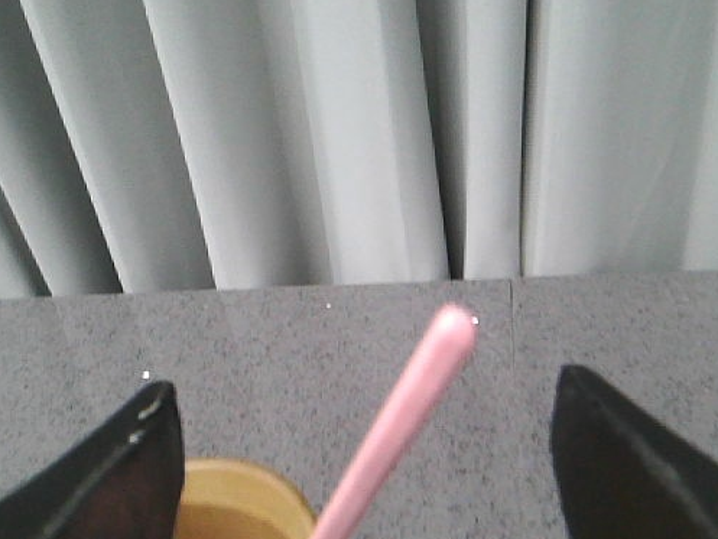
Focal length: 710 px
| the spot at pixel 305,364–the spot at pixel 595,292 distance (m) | 0.204 |
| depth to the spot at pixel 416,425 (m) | 0.140 |
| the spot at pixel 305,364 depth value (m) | 0.469 |
